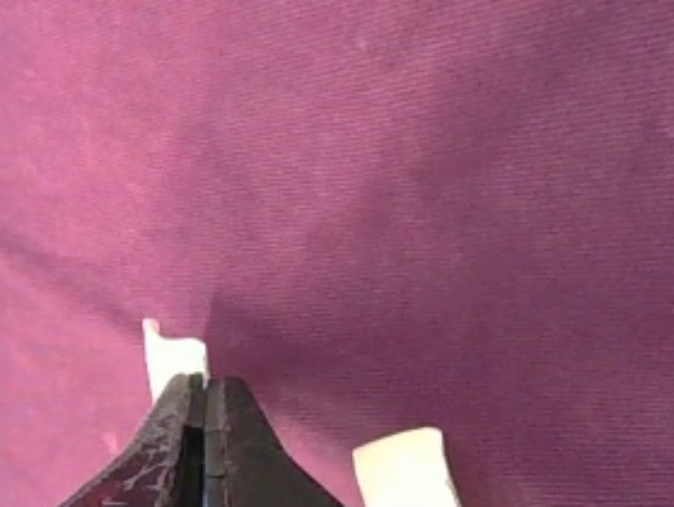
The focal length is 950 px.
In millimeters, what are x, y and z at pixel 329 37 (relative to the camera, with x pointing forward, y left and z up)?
(131, 1, 30)

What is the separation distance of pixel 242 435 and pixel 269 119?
51mm

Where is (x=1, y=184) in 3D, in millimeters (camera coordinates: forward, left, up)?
(181, 66, 14)

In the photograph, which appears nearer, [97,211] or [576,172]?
[576,172]

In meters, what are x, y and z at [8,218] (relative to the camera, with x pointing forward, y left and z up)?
(0.183, 0.066, 0.007)

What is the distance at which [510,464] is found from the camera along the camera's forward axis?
14.0 cm

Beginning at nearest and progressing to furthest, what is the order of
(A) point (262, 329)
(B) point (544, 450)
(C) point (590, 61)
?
(C) point (590, 61) → (B) point (544, 450) → (A) point (262, 329)

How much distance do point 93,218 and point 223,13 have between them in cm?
5.1

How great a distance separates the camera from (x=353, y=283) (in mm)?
144

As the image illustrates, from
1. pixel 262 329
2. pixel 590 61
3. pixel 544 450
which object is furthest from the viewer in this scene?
pixel 262 329

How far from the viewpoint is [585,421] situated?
0.131m

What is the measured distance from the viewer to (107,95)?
0.516 feet

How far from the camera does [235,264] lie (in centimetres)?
15.5

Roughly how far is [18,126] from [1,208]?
0.79 inches

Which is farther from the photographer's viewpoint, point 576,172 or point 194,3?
point 194,3

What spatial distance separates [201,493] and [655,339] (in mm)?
61

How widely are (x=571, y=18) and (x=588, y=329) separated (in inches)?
1.56

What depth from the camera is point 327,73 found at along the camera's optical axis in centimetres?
13.3

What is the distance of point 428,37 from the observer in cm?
12.4

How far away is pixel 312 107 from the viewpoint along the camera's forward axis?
13.7 centimetres

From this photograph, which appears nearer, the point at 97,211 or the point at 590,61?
the point at 590,61

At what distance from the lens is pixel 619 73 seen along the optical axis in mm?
113

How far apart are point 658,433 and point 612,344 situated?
0.52 inches
